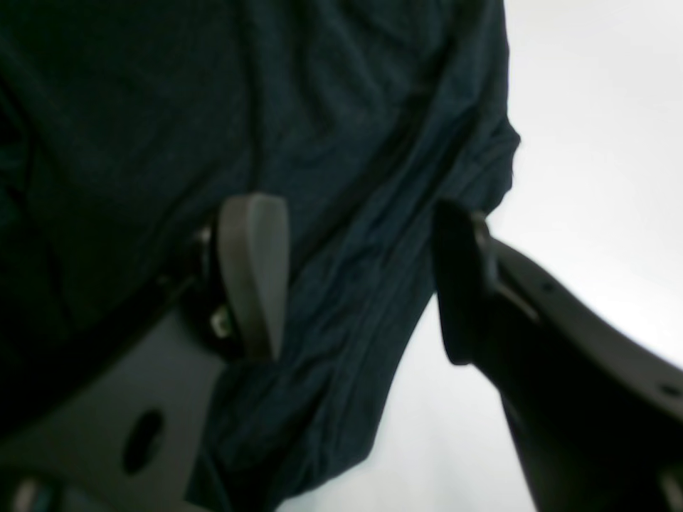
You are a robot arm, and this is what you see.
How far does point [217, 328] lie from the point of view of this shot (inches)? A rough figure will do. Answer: Around 3 inches.
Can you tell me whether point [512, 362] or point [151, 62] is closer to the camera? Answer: Point [512, 362].
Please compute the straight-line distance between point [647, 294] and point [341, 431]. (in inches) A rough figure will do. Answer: Around 6 inches.
